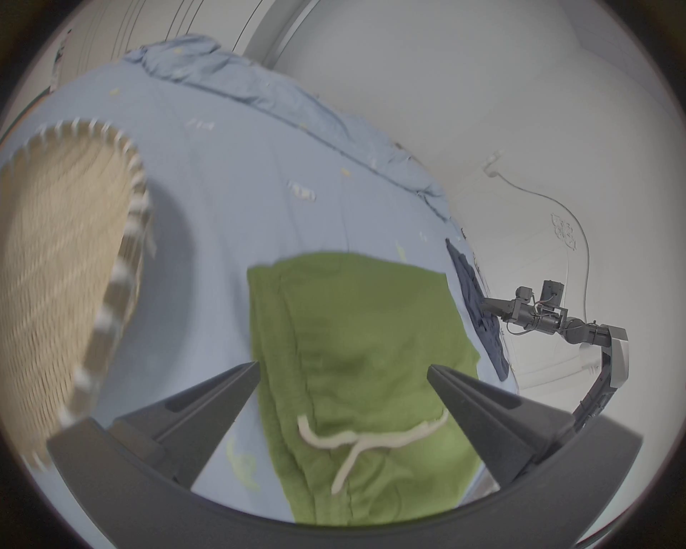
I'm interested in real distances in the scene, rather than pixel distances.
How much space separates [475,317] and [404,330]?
44.0 centimetres

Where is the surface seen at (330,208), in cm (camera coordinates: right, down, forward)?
(-2.6, -11.2, 30.4)

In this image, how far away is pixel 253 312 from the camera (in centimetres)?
15.0

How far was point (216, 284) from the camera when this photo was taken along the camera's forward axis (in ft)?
0.479

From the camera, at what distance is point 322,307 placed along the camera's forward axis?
0.605 feet

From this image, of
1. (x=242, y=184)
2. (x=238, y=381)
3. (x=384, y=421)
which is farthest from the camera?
(x=242, y=184)

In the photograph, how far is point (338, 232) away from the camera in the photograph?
0.937 ft

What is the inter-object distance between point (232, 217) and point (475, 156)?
5.512ft

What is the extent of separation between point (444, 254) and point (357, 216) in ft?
1.372

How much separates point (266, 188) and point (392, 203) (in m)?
0.377

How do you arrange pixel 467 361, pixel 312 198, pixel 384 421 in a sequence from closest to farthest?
pixel 384 421
pixel 312 198
pixel 467 361

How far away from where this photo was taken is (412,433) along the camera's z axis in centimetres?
17.1

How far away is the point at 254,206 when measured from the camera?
0.689 feet

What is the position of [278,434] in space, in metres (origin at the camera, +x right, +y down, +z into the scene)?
(-0.050, 0.118, 0.106)

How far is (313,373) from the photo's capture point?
5.65 inches

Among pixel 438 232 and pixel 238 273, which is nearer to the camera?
pixel 238 273

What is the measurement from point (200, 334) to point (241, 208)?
0.486ft

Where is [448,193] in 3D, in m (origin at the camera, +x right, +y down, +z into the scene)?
(0.783, -0.619, 1.226)

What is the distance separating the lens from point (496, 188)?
0.914 m

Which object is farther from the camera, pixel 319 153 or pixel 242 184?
pixel 319 153

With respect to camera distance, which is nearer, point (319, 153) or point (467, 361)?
point (467, 361)

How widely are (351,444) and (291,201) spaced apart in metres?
0.296

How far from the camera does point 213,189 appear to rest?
7.10 inches
